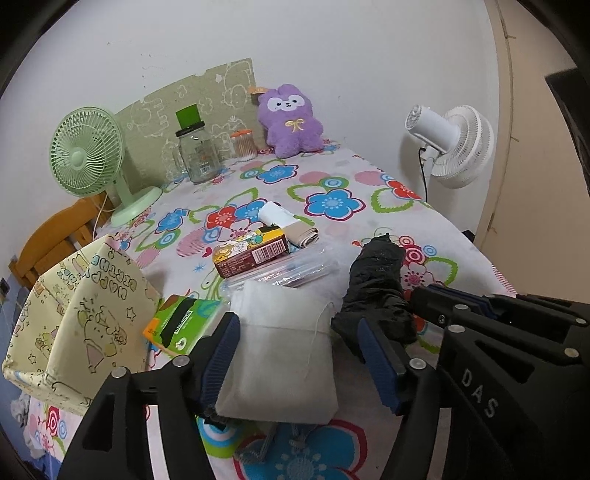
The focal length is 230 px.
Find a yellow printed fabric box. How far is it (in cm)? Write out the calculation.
Position in the image: (238, 255)
Endpoints: (215, 265), (285, 235)
Apparent size = sqrt((285 - 215)^2 + (265 - 235)^2) = 76 px
Physical size: about 7.0 cm
Depth = focal length * physical size / apparent size = 230 * 7.0 / 76 = 21.2 cm
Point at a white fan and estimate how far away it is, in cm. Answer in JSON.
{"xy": [460, 139], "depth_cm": 45.7}
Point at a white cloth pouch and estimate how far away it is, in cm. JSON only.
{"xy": [279, 377], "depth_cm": 10.7}
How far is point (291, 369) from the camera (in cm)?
11.3
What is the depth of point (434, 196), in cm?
84.3
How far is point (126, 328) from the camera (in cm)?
15.0
